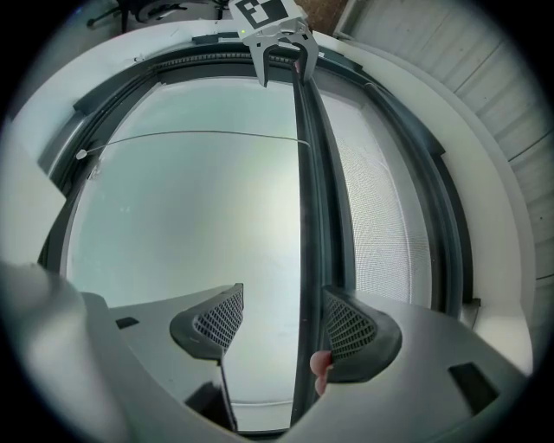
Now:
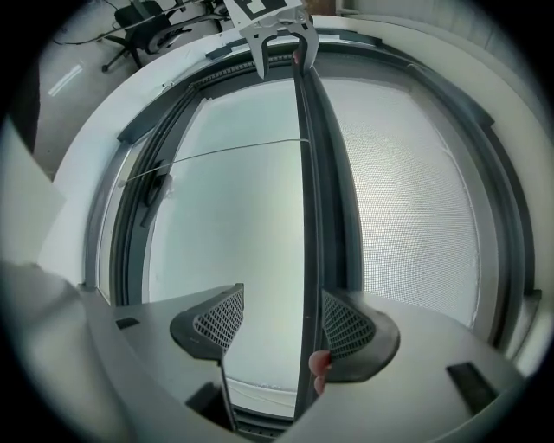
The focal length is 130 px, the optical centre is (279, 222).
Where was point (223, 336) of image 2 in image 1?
on the gripper
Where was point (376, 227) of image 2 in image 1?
[268, 227]
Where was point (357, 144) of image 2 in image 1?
[274, 145]
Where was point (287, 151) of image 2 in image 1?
[200, 144]
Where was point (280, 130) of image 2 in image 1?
[203, 123]
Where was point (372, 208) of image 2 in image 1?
[268, 207]
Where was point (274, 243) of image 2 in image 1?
[161, 234]
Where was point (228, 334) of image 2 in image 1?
on the gripper
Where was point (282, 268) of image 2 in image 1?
[164, 260]
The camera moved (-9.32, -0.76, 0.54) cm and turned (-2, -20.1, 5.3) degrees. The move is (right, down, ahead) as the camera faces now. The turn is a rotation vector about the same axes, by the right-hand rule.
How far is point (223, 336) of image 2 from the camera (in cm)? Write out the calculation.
Match in image 1: it moves with the camera, so can't triangulate
Depth: about 7.2 cm
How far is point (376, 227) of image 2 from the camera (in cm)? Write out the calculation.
Match in image 1: (268, 227)
Lens distortion: too large to triangulate
Depth: about 16.4 cm
